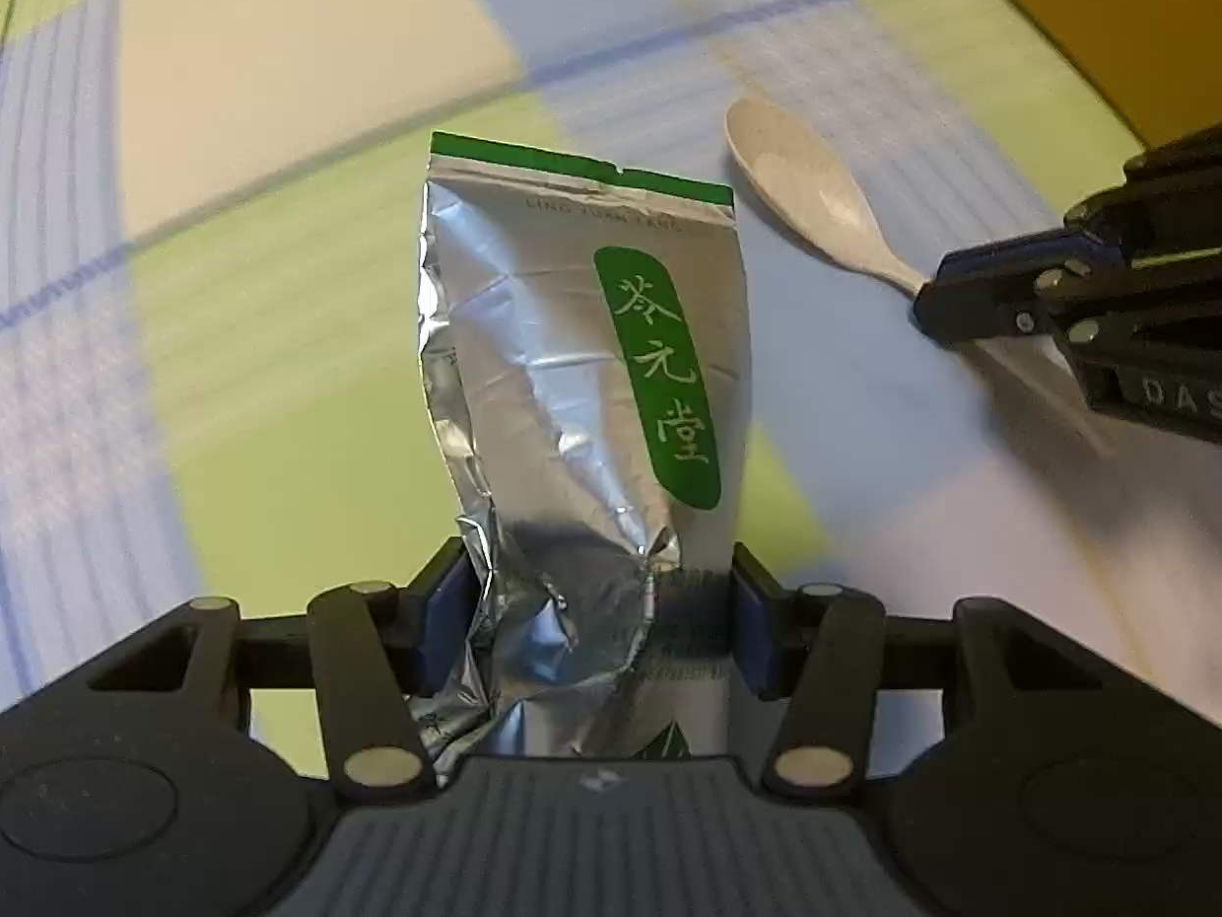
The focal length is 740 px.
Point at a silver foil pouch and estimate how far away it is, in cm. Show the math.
Position in the image: (585, 362)
Edges: (442, 453), (742, 457)
Size in the image = √((742 − 442)² + (457 − 453)²) = 300 px
Actual size ≈ 5.6 cm
Distance from the camera = focal length × actual size ÷ size in the image = 740 × 5.6 ÷ 300 = 13.8 cm
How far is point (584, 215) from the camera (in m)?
0.15
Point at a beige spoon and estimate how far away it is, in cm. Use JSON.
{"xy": [797, 189], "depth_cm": 22.0}
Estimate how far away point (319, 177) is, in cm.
21.5
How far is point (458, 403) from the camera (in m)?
0.14
